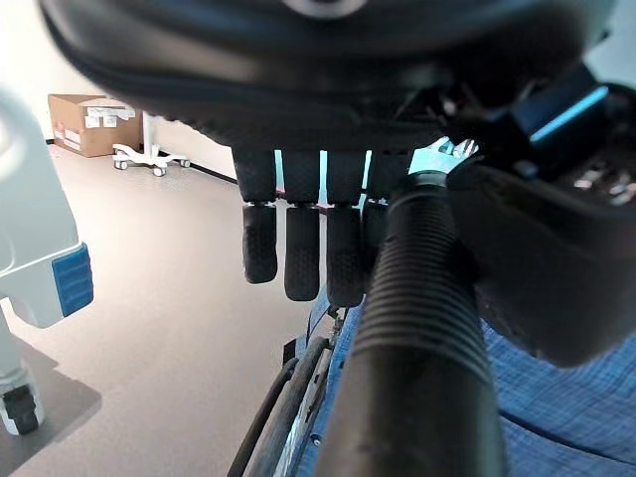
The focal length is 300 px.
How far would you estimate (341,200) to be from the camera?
0.118 m

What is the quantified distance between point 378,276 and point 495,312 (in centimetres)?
2.8

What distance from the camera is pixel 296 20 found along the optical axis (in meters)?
0.043

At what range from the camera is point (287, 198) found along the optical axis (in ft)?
0.409

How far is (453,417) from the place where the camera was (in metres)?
0.039

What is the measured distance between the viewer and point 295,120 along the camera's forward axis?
0.204 feet

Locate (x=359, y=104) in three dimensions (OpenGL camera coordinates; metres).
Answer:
(0.005, 0.027, -0.056)

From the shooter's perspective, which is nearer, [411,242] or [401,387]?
[401,387]

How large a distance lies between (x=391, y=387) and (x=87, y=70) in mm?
70

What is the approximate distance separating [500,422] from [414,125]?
5.6 centimetres

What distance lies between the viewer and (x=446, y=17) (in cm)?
4.3

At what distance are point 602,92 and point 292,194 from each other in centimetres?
9.6

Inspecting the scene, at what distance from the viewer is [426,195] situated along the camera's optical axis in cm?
7.8

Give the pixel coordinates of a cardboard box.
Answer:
(89, 123)

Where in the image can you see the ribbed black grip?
[423,329]

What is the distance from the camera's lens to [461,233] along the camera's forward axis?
0.064m

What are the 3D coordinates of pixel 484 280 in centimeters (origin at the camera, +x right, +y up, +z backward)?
(3.2, -0.7, -6.3)

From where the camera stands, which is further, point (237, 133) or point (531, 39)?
point (237, 133)
